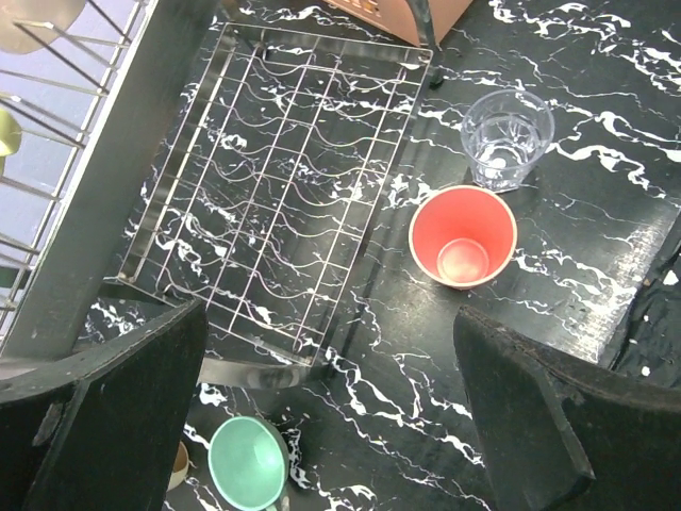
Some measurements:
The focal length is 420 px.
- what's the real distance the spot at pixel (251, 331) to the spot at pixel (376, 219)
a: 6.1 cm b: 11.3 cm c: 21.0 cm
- c: 21.0 cm
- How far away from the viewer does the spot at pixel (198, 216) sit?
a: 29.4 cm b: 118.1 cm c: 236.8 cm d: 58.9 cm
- d: 58.9 cm
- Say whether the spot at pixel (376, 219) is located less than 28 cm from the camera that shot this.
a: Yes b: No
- b: No
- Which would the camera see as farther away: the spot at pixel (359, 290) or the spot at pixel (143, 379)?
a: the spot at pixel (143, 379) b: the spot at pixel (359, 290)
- b: the spot at pixel (359, 290)
